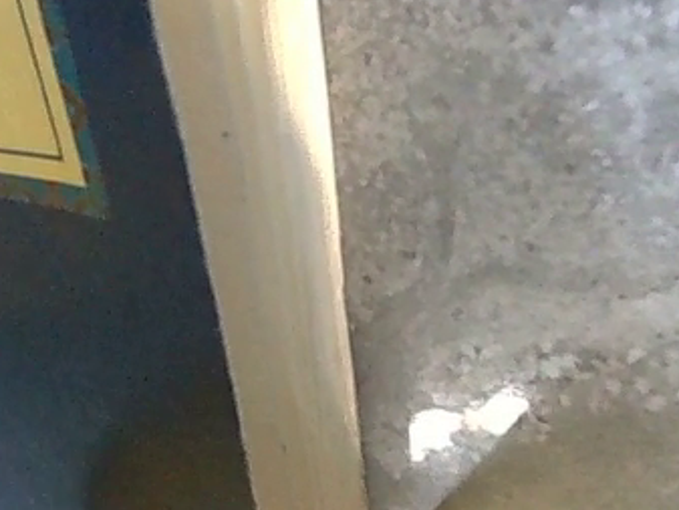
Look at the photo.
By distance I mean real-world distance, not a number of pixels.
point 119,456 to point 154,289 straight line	2.3 centimetres
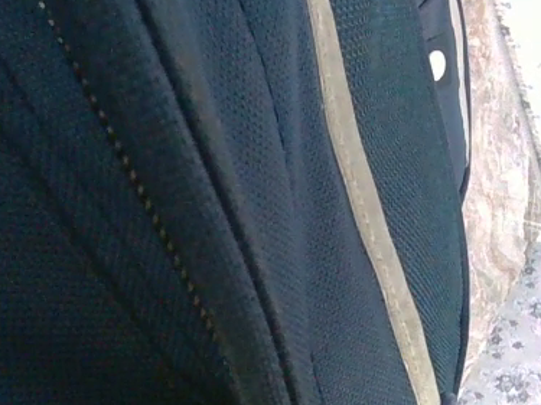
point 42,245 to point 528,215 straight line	72.2 centimetres
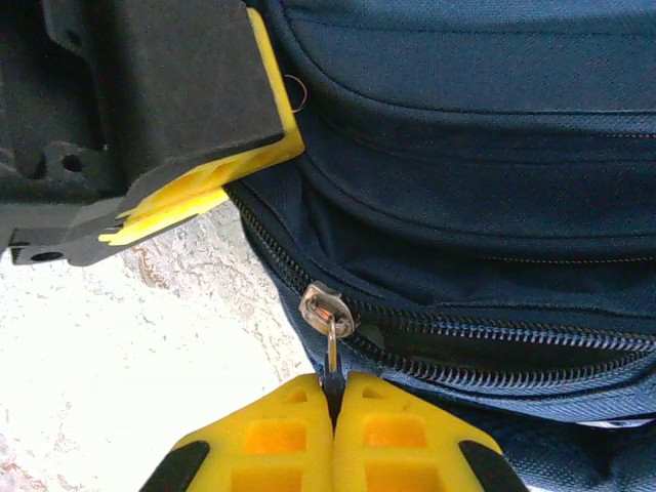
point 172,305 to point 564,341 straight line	14.7 centimetres
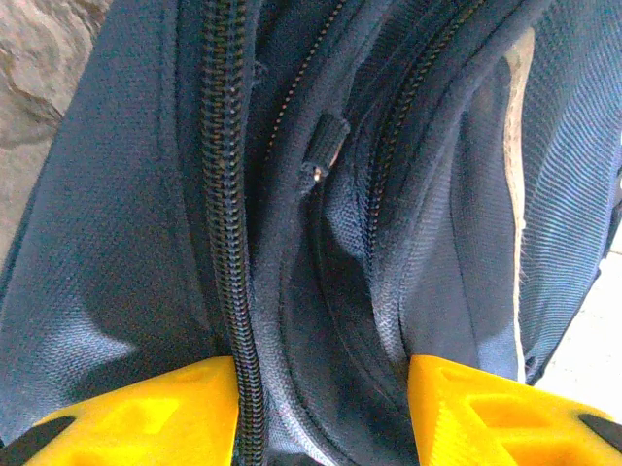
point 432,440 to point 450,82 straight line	7.2 centimetres
